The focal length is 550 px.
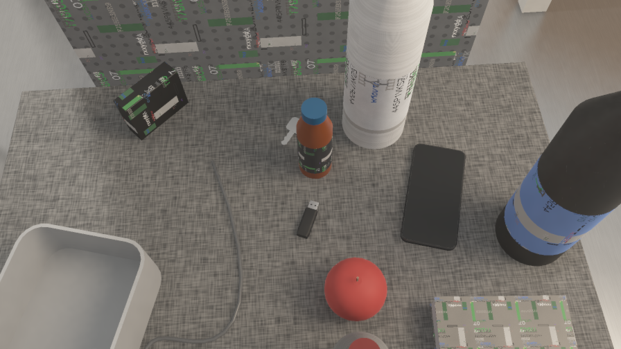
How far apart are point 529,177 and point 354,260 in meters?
0.21

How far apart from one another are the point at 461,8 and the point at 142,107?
614 millimetres

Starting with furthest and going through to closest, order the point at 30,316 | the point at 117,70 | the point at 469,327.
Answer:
the point at 117,70, the point at 30,316, the point at 469,327

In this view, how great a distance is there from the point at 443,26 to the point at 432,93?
305 mm

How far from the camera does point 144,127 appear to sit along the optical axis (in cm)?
75.6

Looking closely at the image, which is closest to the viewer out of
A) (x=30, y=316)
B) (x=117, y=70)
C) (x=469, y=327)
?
(x=469, y=327)

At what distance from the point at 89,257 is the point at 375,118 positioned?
1.314ft

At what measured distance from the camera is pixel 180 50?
106.3 centimetres

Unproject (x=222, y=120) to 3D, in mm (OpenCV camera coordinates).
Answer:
(-126, -78, 785)

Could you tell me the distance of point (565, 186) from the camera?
20.43 inches

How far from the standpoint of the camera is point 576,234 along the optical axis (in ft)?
1.91

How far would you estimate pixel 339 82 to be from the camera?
2.667ft

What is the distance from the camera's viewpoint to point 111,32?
3.306 feet

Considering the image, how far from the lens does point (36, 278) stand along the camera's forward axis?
0.67 meters

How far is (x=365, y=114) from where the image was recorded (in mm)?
690

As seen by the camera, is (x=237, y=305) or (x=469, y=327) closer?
(x=469, y=327)

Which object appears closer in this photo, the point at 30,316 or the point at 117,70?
the point at 30,316

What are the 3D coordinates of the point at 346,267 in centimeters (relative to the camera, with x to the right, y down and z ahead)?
(4.1, 10.5, 61.4)

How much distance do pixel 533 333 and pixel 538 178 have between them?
181 millimetres

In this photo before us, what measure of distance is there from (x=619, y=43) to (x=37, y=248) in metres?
1.90

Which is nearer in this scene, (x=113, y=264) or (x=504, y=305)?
(x=504, y=305)

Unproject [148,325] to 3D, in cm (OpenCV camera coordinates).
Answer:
(-19.2, 18.0, 64.9)

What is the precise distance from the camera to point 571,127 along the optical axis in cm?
49.1
